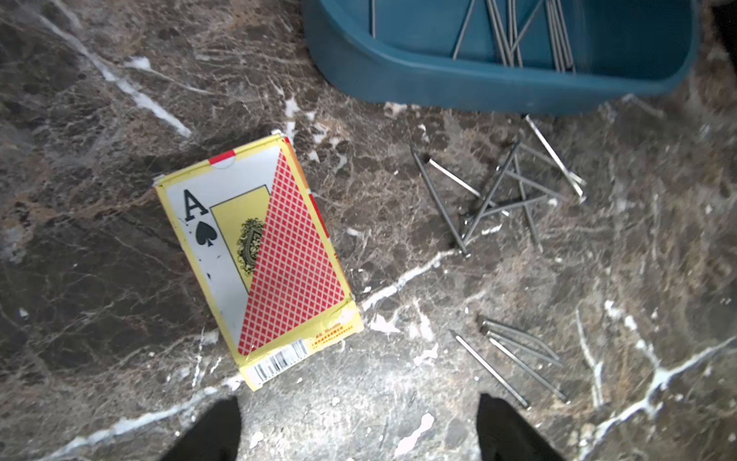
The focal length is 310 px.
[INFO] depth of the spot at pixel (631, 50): 226 mm
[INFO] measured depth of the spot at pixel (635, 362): 253 mm
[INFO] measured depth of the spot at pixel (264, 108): 180 mm
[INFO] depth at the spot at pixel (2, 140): 142 mm
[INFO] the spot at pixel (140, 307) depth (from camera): 154 mm
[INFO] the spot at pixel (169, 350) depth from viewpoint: 156 mm
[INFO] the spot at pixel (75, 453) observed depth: 142 mm
